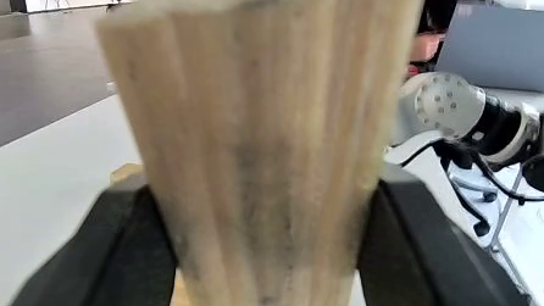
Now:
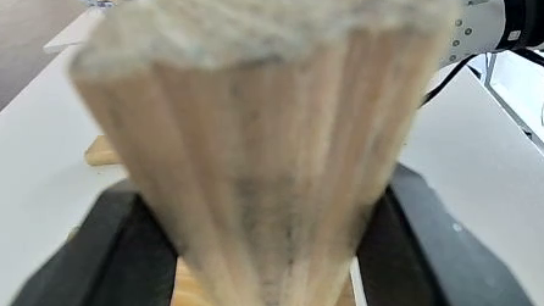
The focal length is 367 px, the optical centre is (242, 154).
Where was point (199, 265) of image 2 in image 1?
on the gripper
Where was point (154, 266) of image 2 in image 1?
on the gripper
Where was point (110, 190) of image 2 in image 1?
on the gripper
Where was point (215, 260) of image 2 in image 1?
on the gripper
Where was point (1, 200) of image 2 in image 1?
[24, 193]
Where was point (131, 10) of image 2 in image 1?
moved
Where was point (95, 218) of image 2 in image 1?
on the gripper
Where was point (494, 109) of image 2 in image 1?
hidden
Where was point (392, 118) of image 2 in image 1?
moved
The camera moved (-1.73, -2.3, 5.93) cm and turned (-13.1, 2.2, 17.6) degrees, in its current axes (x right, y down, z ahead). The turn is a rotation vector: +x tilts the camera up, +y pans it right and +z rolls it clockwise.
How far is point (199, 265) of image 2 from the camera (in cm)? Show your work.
Match in image 1: it moves with the camera, so can't triangulate
Depth by eye ~ 8.2 cm
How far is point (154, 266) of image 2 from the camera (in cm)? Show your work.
Match in image 1: it moves with the camera, so can't triangulate
Depth by eye ~ 7.3 cm
